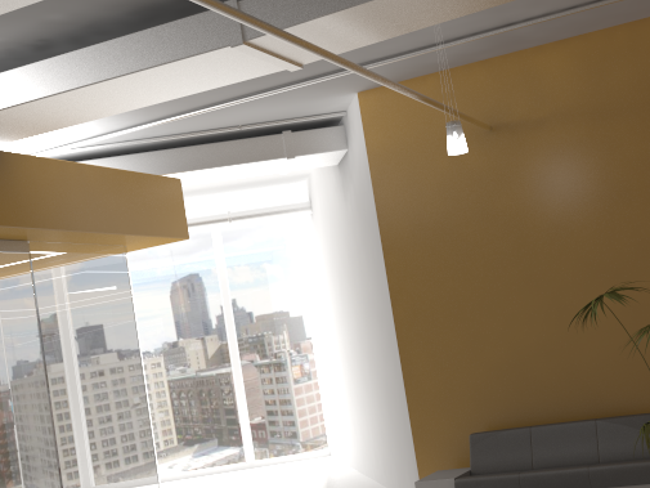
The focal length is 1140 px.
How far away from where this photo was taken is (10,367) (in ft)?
34.1

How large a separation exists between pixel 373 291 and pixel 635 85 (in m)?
3.71

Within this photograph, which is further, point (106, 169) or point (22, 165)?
point (106, 169)

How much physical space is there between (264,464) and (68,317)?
9.12 m

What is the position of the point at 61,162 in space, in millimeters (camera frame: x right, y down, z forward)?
(-2534, -779, 10869)

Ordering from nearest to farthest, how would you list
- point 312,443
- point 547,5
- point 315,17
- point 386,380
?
point 315,17 < point 547,5 < point 386,380 < point 312,443

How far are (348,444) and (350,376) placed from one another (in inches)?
70.9

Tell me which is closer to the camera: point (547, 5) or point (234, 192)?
point (547, 5)

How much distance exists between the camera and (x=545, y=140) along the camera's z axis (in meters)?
11.6

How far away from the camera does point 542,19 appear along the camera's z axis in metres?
10.6

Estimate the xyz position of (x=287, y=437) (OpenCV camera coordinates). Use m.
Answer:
(-0.66, 3.39, 19.92)

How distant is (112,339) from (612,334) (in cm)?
510

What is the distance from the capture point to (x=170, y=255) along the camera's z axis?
2006cm

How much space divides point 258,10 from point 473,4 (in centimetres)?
153

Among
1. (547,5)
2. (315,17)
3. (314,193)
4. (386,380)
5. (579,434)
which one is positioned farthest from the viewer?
(314,193)

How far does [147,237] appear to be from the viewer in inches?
479

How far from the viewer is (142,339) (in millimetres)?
19829

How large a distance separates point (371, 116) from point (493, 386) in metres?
3.15

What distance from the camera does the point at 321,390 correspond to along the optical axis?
20.1 metres

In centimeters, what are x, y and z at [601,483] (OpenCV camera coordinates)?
(246, 213, 1025)

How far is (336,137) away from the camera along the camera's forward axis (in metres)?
13.6

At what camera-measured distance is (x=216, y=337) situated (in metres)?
20.0

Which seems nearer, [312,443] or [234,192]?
[234,192]
